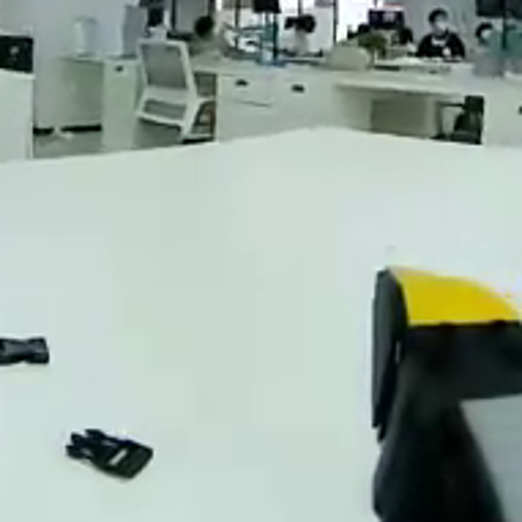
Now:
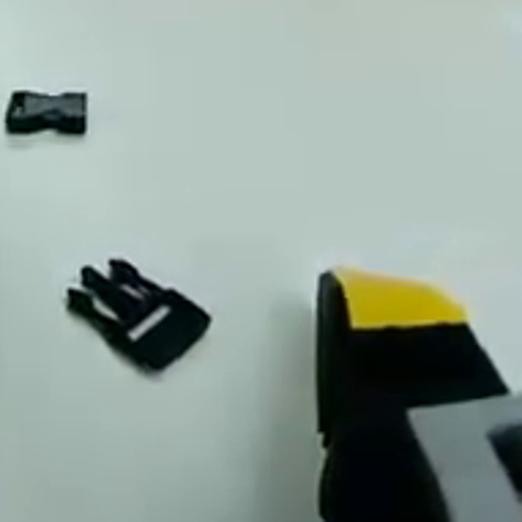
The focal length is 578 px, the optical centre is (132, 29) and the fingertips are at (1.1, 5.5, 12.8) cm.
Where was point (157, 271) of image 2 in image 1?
[118, 433]
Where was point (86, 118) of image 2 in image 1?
[48, 353]
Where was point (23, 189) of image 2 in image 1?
[9, 401]
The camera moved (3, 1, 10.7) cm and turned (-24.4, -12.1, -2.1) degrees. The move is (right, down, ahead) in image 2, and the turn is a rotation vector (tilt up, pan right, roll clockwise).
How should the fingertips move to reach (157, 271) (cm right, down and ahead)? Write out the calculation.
Match in image 1: (118, 433)
Lens distortion: too large to triangulate
Depth ≈ 13.9 cm
Right of the camera ≈ 0.7 cm
Down from the camera ≈ 6.2 cm
From the fingertips = (right, down, depth) − fingertips = (0.7, 6.2, 13.9) − (1.1, 5.5, 12.8) = (-0.4, 0.7, 1.1) cm
If I closed now, would that point be between the fingertips? maybe
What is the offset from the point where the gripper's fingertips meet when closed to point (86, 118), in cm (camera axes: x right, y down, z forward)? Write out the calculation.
Match in image 1: (48, 353)
Lens distortion: too large to triangulate
Depth ≈ 19.6 cm
Right of the camera = (x − centre x) × depth ÷ focal length = (86 − 132) × 19.6 ÷ 578 = -1.6 cm
Down from the camera = (y − centre y) × depth ÷ focal length = (118 − 29) × 19.6 ÷ 578 = 3.0 cm
From the fingertips = (right, down, depth) − fingertips = (-1.6, 3.0, 19.6) − (1.1, 5.5, 12.8) = (-2.7, -2.5, 6.8) cm
If I closed now, would that point be between the fingertips? no
